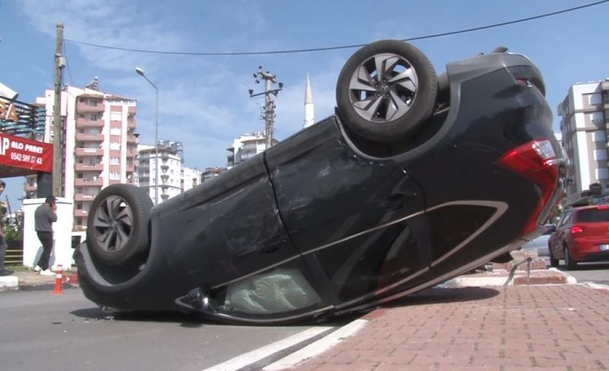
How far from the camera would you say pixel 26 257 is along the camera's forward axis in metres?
14.1

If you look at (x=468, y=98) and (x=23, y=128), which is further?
(x=23, y=128)

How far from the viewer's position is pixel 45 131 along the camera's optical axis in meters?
21.5

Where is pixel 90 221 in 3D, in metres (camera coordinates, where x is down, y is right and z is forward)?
(0.40, -2.38, 6.14)

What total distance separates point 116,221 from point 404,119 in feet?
10.7

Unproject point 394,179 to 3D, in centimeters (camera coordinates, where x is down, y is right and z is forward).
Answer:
(-5, 78, 477)

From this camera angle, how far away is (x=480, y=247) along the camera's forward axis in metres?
4.86

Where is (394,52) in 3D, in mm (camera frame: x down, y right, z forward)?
(-1178, 794, 4883)

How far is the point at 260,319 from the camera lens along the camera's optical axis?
5.42 m

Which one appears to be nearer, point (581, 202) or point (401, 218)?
point (401, 218)

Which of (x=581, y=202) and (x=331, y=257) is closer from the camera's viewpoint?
(x=331, y=257)

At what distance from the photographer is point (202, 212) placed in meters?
5.47

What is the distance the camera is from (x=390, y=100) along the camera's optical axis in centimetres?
485

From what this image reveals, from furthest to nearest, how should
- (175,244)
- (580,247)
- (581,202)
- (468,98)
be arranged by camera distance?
(581,202), (580,247), (175,244), (468,98)

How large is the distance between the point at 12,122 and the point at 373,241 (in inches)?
715

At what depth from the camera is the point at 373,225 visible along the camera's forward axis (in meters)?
4.87

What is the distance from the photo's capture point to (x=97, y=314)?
6793 millimetres

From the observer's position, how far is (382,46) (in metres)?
4.94

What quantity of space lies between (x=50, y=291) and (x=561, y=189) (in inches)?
360

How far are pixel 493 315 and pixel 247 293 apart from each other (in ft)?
7.56

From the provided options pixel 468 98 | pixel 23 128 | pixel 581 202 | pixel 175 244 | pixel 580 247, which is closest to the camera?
pixel 468 98

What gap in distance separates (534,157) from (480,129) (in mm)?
499

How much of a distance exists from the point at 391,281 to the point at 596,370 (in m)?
2.19
